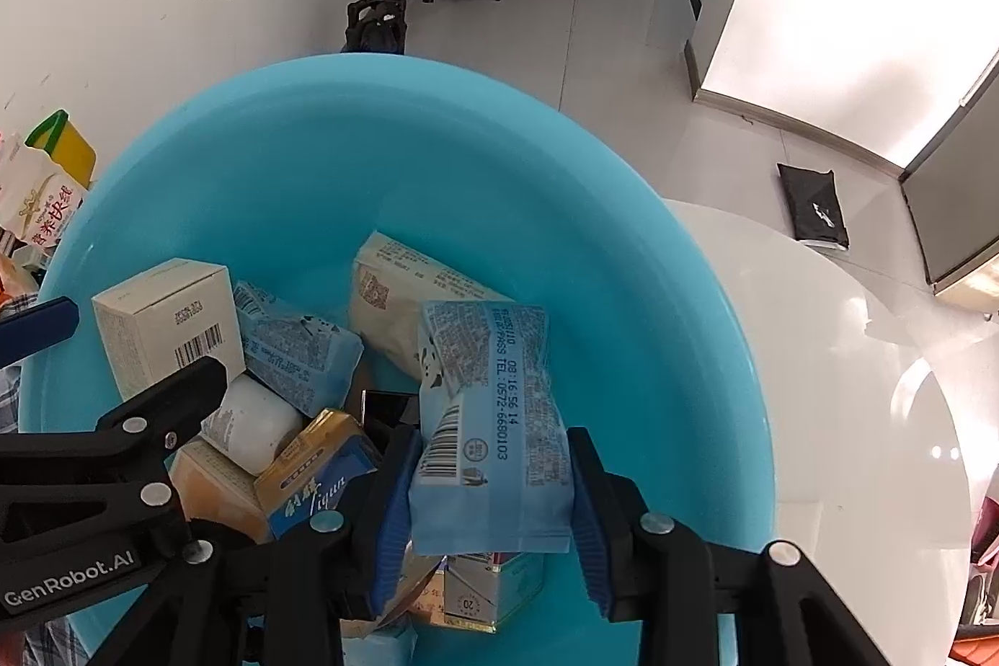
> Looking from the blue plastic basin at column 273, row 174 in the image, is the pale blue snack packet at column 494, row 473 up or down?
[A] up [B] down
[B] down
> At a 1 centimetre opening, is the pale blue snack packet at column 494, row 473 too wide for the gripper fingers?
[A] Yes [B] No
[A] Yes
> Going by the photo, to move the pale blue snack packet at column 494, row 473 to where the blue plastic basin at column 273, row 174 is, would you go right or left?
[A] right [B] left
[B] left
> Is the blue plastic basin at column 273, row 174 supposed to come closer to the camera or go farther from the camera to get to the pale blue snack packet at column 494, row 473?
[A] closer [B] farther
[A] closer
